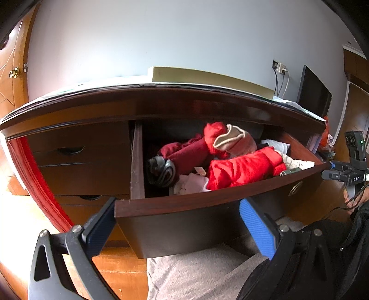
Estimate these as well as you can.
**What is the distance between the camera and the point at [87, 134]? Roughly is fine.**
It's about 26 centimeters away.

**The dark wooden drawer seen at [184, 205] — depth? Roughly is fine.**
I'd say 9 centimeters.

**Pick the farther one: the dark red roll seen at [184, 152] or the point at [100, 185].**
The point at [100, 185] is more distant.

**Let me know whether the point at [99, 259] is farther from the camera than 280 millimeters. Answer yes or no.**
yes

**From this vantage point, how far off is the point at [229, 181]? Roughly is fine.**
Estimated at 19 centimeters.

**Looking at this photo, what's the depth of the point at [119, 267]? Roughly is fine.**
Looks like 52 centimeters.

